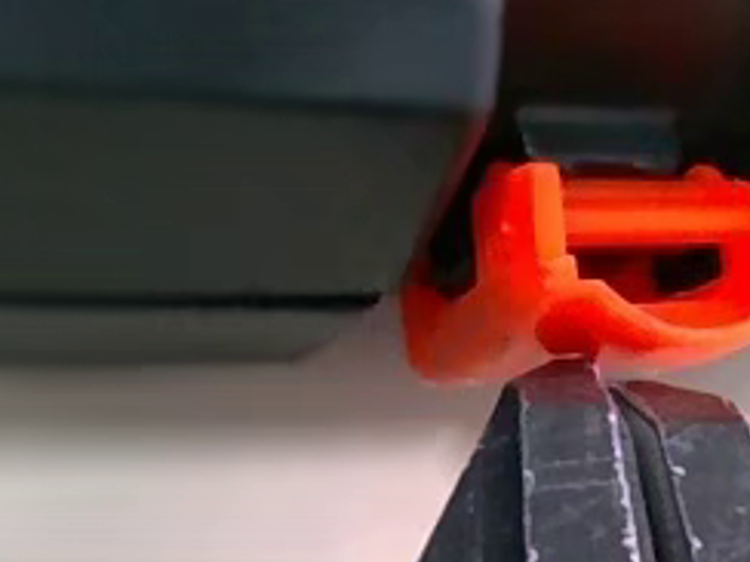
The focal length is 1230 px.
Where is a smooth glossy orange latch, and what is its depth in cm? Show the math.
Position in the image: (662, 271)
Edge pixels: (614, 179), (628, 359)
Size in pixels = √((628 − 614)² + (359 − 179)²) = 181 px
Physical size ≈ 1.5 cm
Distance = focal length × physical size ÷ size in pixels = 1230 × 1.5 ÷ 181 = 10.2 cm
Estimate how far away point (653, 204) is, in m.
0.100
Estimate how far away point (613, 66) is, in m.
0.096
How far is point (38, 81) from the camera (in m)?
0.077
